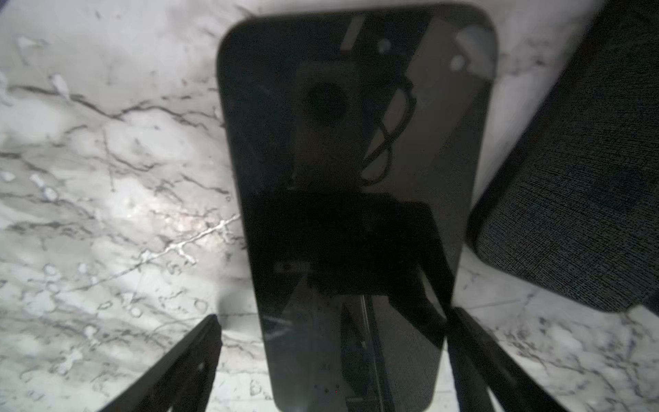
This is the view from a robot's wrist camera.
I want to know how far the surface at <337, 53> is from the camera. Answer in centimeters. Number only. 6.2
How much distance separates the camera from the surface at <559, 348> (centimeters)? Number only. 9.9
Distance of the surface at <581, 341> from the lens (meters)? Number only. 0.098
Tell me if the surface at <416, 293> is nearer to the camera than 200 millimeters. yes
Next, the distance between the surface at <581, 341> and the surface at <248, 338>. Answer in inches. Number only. 5.6
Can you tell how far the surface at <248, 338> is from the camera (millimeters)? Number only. 101
